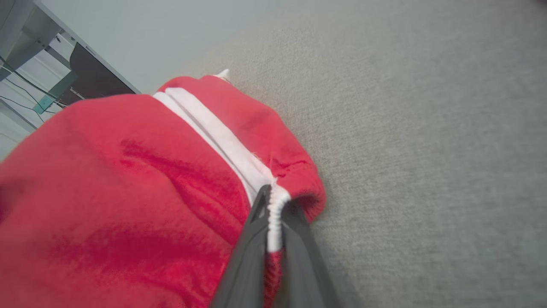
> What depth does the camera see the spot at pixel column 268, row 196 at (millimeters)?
81mm.
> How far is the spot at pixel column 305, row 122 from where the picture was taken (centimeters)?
Looks like 12.2cm.
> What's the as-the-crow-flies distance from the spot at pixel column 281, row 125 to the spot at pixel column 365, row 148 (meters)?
I get 0.042m.
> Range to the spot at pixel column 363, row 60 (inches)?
Somewhere near 5.0in.
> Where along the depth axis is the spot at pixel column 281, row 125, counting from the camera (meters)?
Around 0.111m.
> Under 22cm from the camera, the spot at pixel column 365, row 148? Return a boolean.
True
